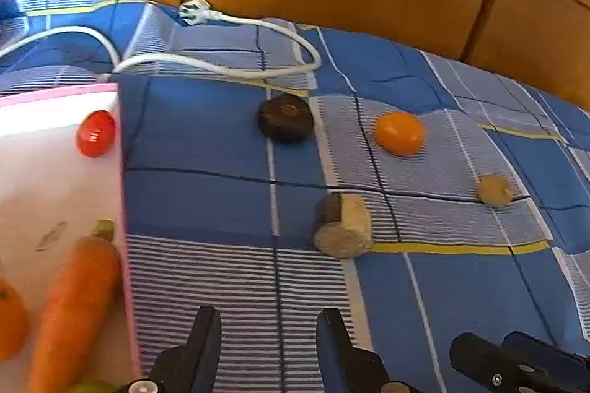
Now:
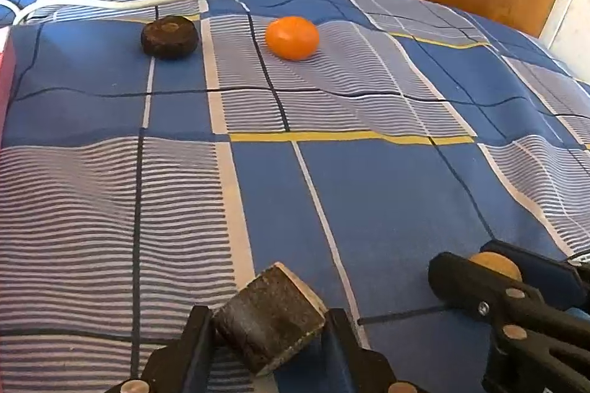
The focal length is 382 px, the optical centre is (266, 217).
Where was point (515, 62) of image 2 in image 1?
[581, 153]
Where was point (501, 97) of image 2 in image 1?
[567, 202]
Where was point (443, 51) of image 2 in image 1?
[519, 142]
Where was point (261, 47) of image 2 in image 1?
[369, 138]
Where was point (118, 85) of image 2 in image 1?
[239, 168]
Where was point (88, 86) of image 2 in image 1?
[209, 167]
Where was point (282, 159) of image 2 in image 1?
[396, 271]
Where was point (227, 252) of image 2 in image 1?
hidden
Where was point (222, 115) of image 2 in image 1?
hidden
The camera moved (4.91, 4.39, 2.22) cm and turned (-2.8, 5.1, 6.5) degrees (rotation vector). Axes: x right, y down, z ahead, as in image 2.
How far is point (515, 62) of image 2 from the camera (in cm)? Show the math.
In image 1: (581, 153)
Lens distortion: too large to triangulate
Estimated depth ≈ 35.3 cm
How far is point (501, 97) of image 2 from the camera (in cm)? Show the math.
In image 1: (567, 202)
Lens distortion: too large to triangulate
Estimated depth ≈ 27.7 cm
